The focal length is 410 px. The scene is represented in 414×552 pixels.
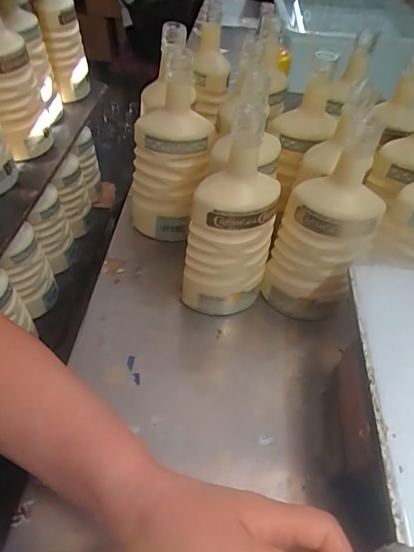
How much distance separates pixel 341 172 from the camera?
0.442 meters

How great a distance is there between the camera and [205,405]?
45.9 centimetres

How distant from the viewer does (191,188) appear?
551mm

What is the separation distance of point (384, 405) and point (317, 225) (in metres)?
0.193

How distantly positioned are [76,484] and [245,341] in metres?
0.282

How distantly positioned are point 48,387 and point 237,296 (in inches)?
10.30

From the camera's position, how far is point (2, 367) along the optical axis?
1.070 feet

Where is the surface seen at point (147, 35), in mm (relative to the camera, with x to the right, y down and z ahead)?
(-169, -682, 1174)

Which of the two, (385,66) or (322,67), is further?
(385,66)

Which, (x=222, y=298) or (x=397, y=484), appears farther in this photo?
(x=222, y=298)

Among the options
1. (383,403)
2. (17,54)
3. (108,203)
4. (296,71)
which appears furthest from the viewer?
(108,203)

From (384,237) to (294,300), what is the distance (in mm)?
132

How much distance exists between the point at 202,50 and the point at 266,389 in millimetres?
486

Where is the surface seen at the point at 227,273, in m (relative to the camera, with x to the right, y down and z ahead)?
(0.024, -0.003, 0.484)

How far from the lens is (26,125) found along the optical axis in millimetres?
637

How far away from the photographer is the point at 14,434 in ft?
0.998

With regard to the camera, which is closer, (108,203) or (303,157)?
(303,157)

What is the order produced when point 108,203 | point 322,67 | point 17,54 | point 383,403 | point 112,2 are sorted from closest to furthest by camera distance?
1. point 383,403
2. point 322,67
3. point 17,54
4. point 108,203
5. point 112,2

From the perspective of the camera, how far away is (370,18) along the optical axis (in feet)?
2.833

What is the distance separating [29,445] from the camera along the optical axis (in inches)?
11.88

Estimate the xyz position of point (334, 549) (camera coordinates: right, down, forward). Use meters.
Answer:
(0.076, 0.162, 0.246)

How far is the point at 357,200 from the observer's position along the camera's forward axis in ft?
1.403

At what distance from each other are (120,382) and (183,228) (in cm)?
23.3
